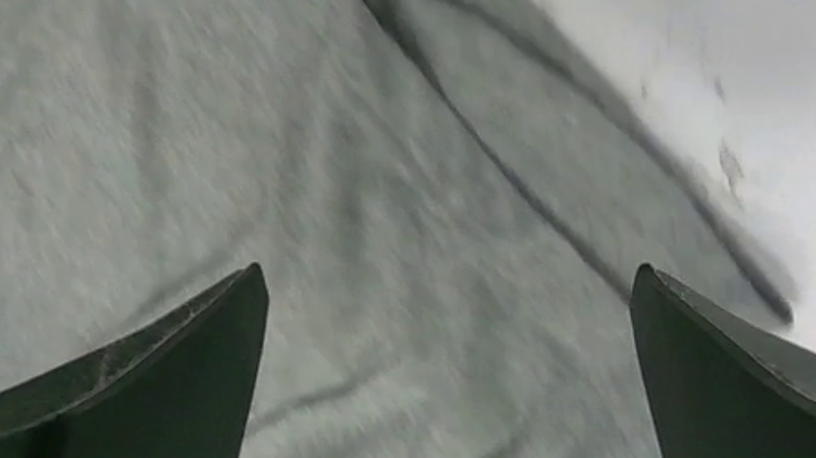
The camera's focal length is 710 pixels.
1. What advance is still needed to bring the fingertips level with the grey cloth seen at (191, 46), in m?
0.127 meters.
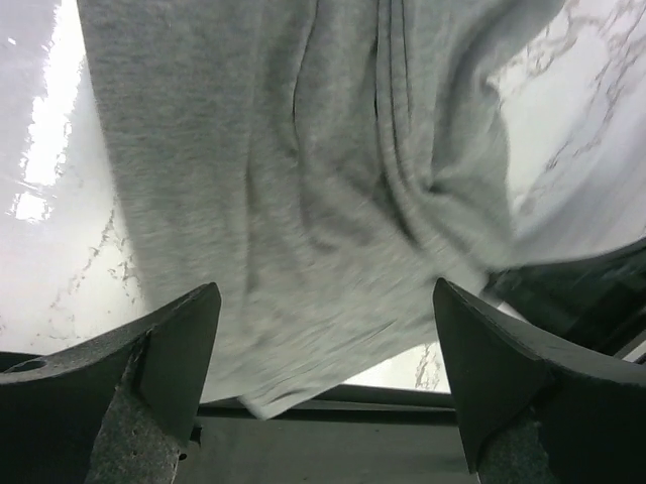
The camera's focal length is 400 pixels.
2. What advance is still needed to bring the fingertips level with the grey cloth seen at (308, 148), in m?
0.079 meters.
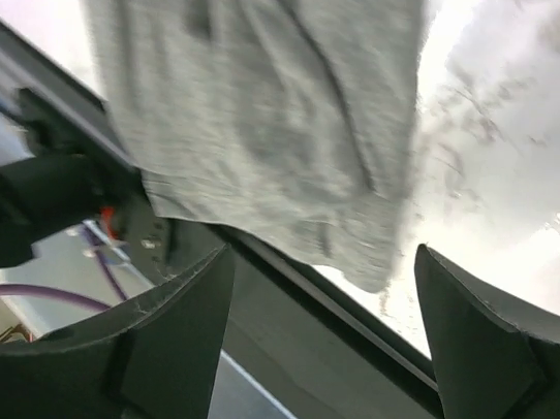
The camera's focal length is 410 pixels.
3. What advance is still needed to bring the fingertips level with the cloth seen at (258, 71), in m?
0.100 meters.
